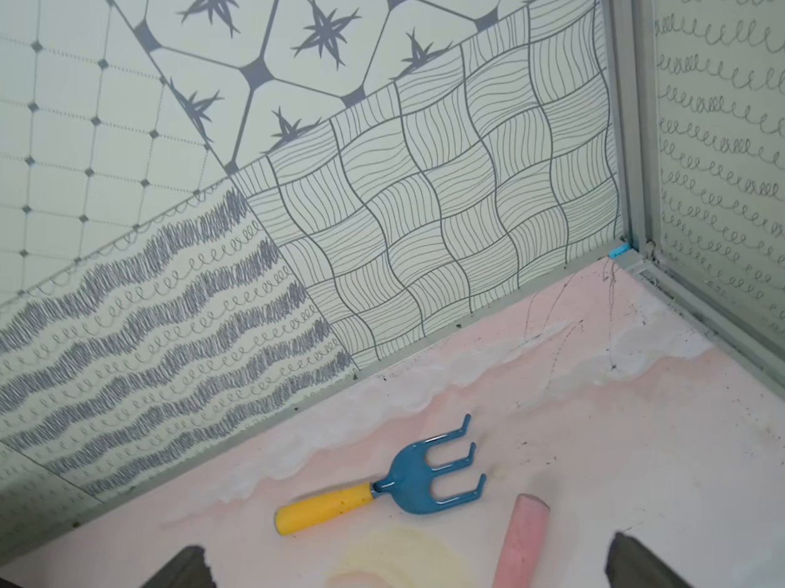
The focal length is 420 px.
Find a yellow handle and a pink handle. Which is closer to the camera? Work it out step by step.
Yellow handle: pixel (329, 504), depth: about 40.1 cm
Pink handle: pixel (529, 518), depth: about 30.8 cm
Compare the depths: 30.8 < 40.1
Closer: pink handle
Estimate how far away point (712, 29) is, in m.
0.33
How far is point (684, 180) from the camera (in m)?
0.44
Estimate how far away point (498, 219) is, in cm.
49.4
